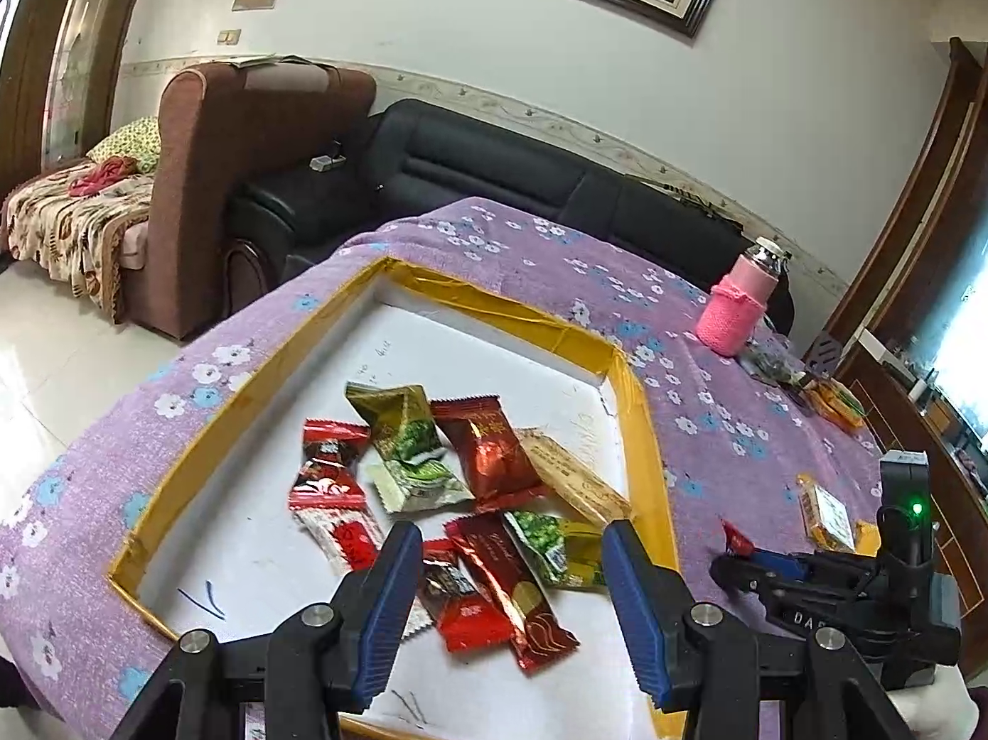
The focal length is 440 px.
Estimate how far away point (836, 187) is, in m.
1.34
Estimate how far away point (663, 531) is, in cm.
22.5
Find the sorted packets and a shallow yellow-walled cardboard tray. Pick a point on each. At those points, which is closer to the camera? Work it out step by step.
Sorted packets: at (486, 453), depth ~ 23.1 cm
Shallow yellow-walled cardboard tray: at (650, 449), depth ~ 27.3 cm
Comparison: 23.1 < 27.3
Answer: sorted packets
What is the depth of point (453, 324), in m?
0.36
